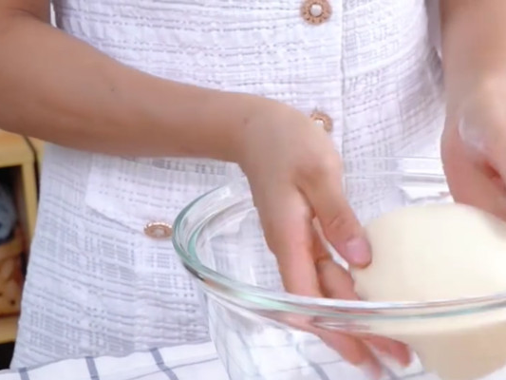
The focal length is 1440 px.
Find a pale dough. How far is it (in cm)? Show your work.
Position in the image: (449, 274)
Edges: (400, 209), (502, 365)
Size in the image = sqrt((502 - 400)^2 + (365 - 209)^2) = 186 px
True size: about 11.4 cm
Distance from the camera = focal length * true size / size in the image = 1440 * 11.4 / 186 = 88.3 cm
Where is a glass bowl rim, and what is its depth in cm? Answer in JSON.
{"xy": [369, 306], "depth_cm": 78.5}
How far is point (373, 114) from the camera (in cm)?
123.9
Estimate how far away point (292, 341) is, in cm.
84.9
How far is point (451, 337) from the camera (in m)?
0.812
